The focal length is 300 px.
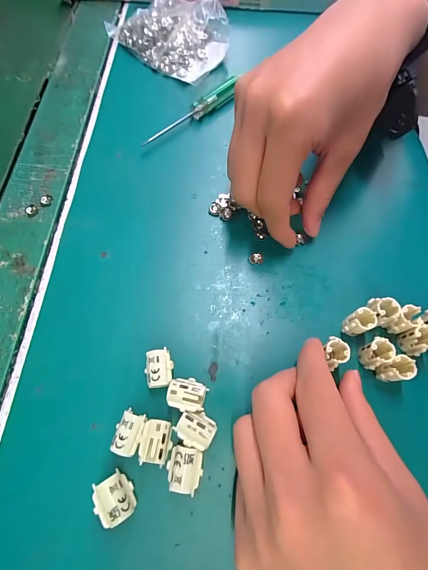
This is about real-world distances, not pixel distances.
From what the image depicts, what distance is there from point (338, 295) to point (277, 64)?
15.1cm

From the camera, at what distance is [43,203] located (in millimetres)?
238

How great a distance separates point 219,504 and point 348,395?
0.094 m

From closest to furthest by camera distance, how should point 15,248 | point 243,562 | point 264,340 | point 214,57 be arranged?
point 243,562 < point 264,340 < point 15,248 < point 214,57

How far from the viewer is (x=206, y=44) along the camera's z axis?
0.312m

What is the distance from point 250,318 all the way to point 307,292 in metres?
0.047

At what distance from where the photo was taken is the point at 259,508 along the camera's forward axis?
0.422ft

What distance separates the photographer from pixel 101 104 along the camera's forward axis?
0.947 ft

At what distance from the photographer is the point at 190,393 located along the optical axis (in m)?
0.176

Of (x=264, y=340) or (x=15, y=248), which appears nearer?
(x=264, y=340)

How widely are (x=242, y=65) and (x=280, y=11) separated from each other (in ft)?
0.215

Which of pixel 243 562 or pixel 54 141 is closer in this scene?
pixel 243 562

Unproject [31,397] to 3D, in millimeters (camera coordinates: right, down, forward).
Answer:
(-113, 70, 184)

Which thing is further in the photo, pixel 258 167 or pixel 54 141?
pixel 54 141

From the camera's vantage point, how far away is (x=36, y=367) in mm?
191

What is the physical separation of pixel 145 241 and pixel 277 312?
0.113 meters

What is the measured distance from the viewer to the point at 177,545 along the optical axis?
15.8 cm

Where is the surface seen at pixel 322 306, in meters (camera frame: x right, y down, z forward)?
(0.078, 0.016, 0.212)

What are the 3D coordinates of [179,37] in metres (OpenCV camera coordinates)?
(-0.036, -0.255, 0.305)

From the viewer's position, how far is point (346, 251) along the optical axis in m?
0.229

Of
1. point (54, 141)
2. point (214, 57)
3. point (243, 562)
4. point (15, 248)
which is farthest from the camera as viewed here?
point (214, 57)

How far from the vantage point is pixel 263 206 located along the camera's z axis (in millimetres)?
188
